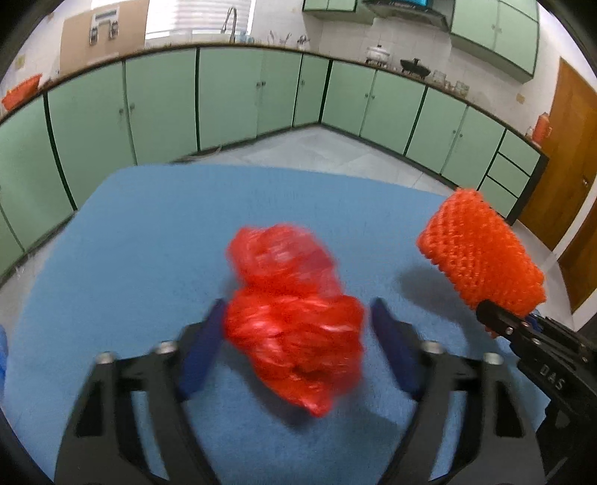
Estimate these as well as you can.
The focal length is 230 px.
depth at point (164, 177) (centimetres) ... 23.6
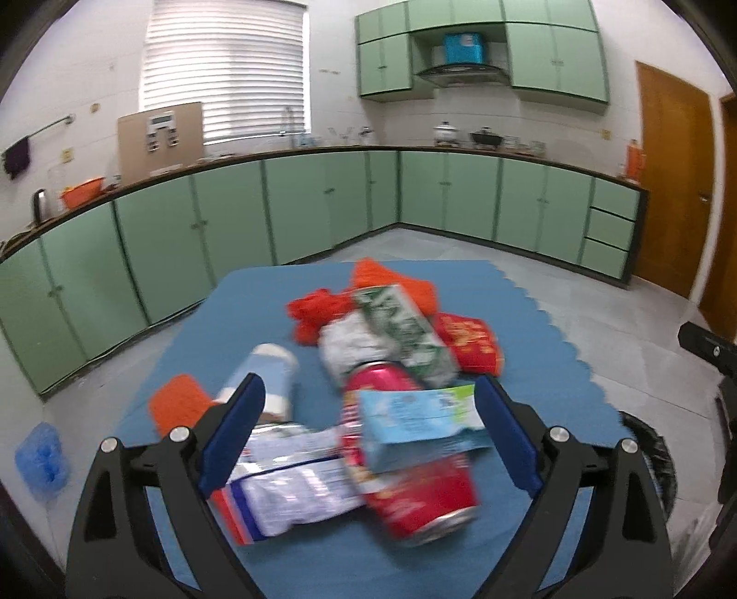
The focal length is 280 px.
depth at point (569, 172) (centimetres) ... 144.8
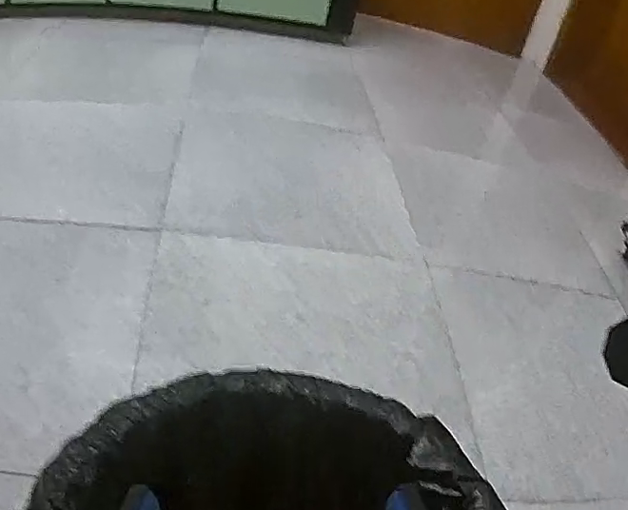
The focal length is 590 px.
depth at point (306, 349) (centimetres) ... 83.9
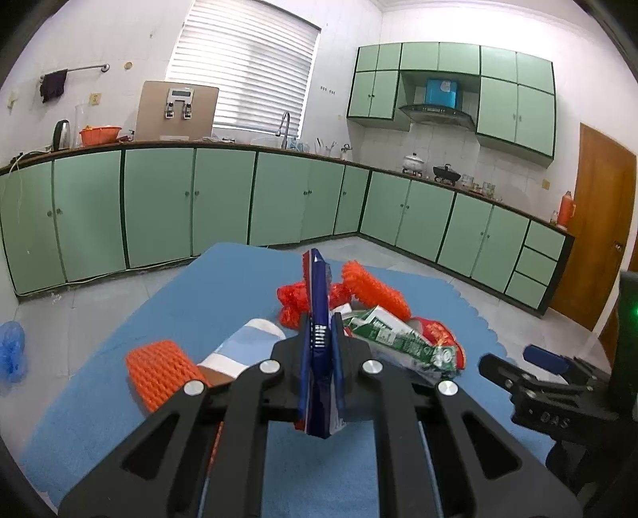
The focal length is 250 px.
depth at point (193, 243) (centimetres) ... 139.8
